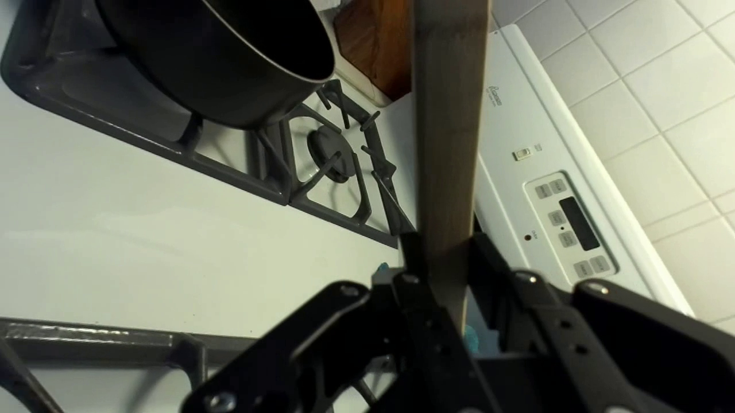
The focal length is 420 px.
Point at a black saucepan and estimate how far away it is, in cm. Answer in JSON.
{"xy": [221, 60], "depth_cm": 29.3}
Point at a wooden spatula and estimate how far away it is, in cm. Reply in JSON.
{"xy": [451, 144], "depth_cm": 13.4}
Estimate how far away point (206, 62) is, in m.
0.295
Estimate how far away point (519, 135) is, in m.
0.588
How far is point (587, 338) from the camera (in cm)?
9.3
